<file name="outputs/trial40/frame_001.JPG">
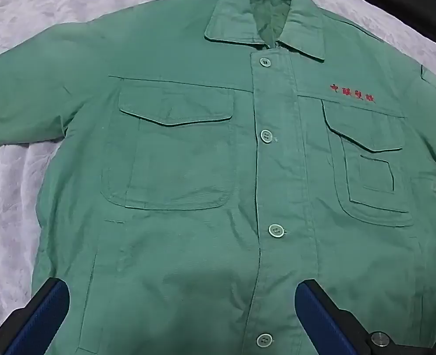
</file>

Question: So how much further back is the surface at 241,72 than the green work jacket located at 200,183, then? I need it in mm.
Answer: 56

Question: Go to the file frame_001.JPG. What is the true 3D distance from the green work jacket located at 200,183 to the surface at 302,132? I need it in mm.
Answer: 138

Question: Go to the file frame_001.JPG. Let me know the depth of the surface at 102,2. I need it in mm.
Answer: 364

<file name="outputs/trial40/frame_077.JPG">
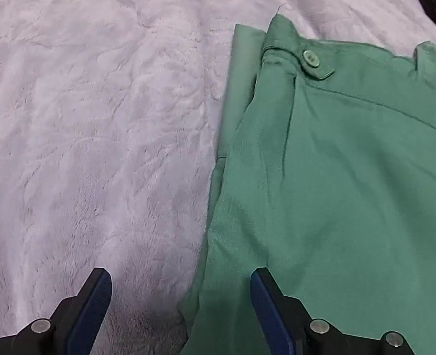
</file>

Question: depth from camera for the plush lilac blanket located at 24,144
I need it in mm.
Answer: 166

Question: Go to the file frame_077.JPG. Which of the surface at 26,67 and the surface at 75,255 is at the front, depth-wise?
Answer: surface at 75,255

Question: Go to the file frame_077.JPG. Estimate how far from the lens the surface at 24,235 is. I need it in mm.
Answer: 139

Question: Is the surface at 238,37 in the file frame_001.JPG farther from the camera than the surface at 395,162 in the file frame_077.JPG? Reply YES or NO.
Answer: YES

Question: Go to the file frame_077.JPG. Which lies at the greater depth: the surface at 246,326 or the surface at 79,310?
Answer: surface at 246,326

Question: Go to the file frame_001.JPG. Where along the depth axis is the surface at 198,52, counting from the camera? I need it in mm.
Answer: 329

